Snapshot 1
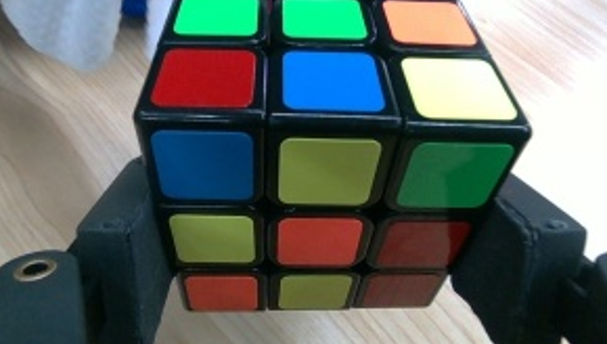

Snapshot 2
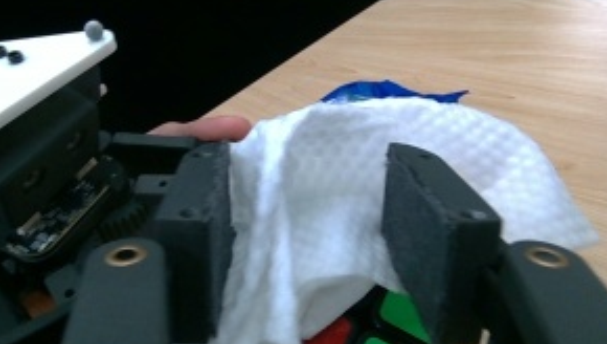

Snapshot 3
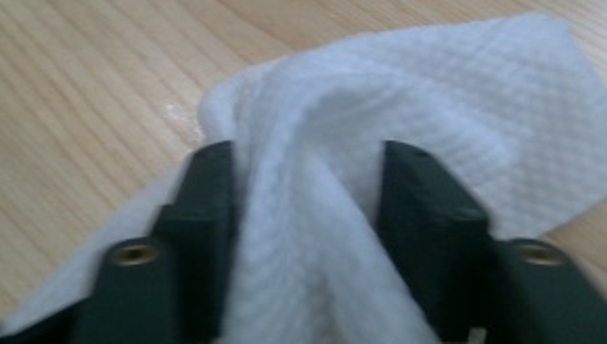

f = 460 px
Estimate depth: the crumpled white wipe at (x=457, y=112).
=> 10.5 centimeters
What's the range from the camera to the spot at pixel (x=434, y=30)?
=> 11.0 centimeters
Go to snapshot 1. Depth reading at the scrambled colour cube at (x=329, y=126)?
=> 6.4 centimeters
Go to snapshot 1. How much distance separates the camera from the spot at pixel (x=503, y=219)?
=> 7.8 centimeters
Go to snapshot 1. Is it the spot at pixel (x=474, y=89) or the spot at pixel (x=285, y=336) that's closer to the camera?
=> the spot at pixel (x=474, y=89)
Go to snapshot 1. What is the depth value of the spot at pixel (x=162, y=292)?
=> 8.1 centimeters
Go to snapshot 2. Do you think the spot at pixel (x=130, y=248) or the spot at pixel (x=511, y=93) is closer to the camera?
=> the spot at pixel (x=130, y=248)
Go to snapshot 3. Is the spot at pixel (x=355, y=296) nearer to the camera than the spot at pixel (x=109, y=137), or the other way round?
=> the spot at pixel (x=355, y=296)
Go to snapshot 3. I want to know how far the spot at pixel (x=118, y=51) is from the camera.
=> 13.1 centimeters
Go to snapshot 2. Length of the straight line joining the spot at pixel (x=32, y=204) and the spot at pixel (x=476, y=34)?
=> 46.2 centimeters
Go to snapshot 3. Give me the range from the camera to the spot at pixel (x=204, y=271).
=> 7.1 centimeters
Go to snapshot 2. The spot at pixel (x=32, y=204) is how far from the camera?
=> 13.9 centimeters
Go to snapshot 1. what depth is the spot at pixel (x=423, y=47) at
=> 7.3 centimeters
